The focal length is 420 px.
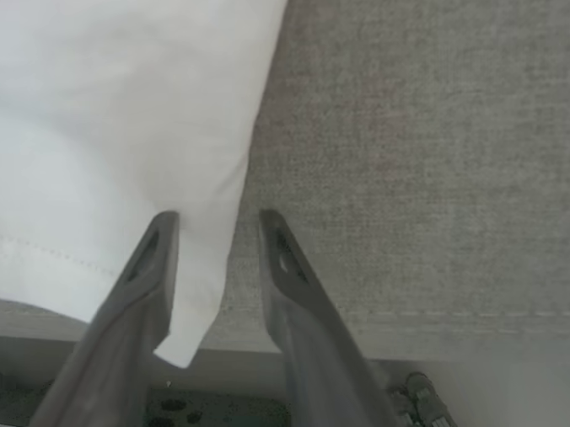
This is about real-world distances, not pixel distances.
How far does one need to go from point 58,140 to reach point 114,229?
25mm

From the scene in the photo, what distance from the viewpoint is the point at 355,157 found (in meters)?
0.09

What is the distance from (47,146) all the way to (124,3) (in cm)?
3.8

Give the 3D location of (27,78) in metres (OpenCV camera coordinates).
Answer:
(-0.053, -0.028, 0.078)

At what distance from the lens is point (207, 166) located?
8.9 cm

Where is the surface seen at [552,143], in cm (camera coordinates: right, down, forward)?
(5.4, -1.5, 9.0)

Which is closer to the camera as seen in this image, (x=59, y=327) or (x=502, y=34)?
(x=502, y=34)

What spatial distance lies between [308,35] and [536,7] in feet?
0.14

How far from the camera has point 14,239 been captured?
100mm

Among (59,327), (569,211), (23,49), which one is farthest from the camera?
(59,327)

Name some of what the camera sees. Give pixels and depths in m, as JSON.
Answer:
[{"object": "white sleeve", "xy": [30, 130], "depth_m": 0.087}]

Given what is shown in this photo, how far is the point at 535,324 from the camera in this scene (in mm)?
114

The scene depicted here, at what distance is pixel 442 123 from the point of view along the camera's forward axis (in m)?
0.09

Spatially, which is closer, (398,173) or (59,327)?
(398,173)

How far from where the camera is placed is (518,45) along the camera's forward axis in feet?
0.27

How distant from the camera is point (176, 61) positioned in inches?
3.05

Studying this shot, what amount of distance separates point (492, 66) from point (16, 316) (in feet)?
0.50

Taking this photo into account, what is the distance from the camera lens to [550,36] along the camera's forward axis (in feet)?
0.27
